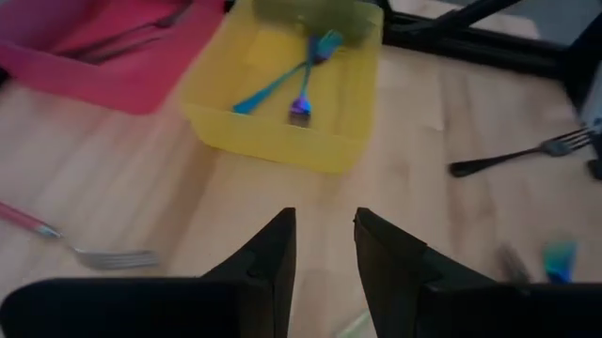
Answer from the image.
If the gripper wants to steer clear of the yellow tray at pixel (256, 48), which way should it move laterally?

Right

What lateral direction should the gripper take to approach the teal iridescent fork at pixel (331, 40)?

Right

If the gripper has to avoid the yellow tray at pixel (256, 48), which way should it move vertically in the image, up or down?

Down

